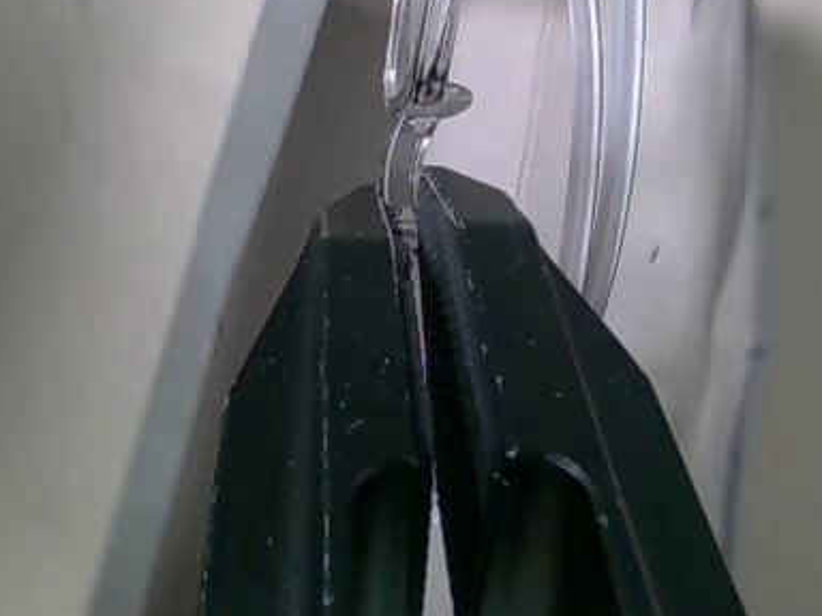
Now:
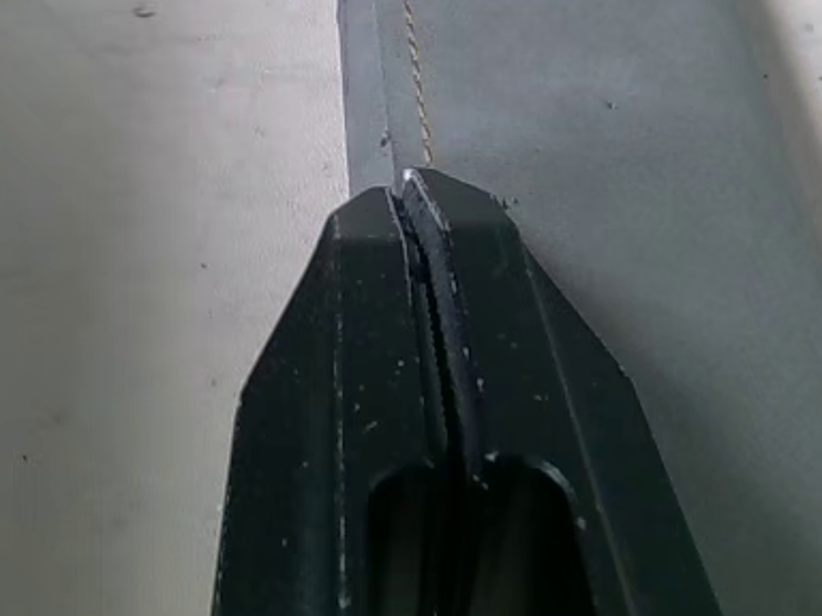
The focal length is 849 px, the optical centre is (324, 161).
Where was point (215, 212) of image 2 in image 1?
[79, 174]
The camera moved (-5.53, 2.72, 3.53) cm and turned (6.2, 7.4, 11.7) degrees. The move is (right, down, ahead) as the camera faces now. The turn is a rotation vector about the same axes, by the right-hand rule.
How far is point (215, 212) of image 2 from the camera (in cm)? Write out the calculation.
In image 1: (79, 174)
Lens distortion: small
Without the rotation = (79, 174) rotated by (-6.2, -7.4, -11.7) degrees = (-30, 333)
Parallax in x = -30 - 215 = -245 px
Pixels from centre = -30 - 324 = -354 px
Depth = (focal length * move right - pixels from centre * move ahead) / parallax = (849 * (-5.53) - (-354) * 3.53) / (-245) = (-4694.97 - (-1249.62)) / (-245) = -3445.35 / (-245) = 14.1 cm
